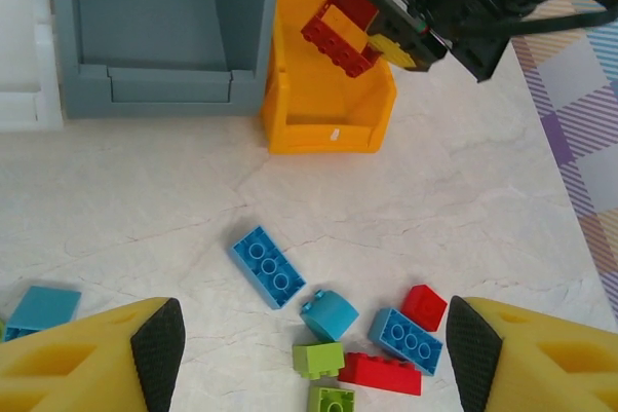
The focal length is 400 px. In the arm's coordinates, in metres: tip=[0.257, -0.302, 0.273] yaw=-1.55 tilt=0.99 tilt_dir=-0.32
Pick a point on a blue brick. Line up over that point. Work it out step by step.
Blue brick: at (264, 265)
Going straight down, the gripper lands at: (161, 348)
Offset right in the image ≈ 0.071 m
Offset up in the image ≈ 0.065 m
Image right, in the arm's axes = (cos(yaw), sin(yaw)) = (cos(-1.55), sin(-1.55)) = (0.021, -1.000)
Image up, in the arm's axes = (-sin(yaw), cos(yaw)) = (1.000, 0.021)
Move = offset right × image right + offset up × image up = 0.071 × (0.021, -1.000) + 0.065 × (1.000, 0.021) = (0.066, -0.070) m
Target = tip + move = (0.257, -0.302) + (0.066, -0.070) = (0.323, -0.372) m
Distance to move = √(0.066² + (-0.070)²) = 0.096 m
Lined up to begin with (within 0.02 m)? 0.096 ≥ 0.02, so no
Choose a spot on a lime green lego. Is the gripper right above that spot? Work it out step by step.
Lime green lego: at (319, 360)
Going straight down, the gripper lands at: (161, 348)
Offset right in the image ≈ 0.114 m
Offset up in the image ≈ -0.008 m
Image right, in the arm's axes = (cos(yaw), sin(yaw)) = (cos(-1.55), sin(-1.55)) = (0.021, -1.000)
Image up, in the arm's axes = (-sin(yaw), cos(yaw)) = (1.000, 0.021)
Move = offset right × image right + offset up × image up = 0.114 × (0.021, -1.000) + (-0.008) × (1.000, 0.021) = (-0.006, -0.114) m
Target = tip + move = (0.257, -0.302) + (-0.006, -0.114) = (0.251, -0.416) m
Distance to move = √((-0.006)² + (-0.114)²) = 0.114 m
Lined up (within 0.02 m)? 0.114 ≥ 0.02, so no
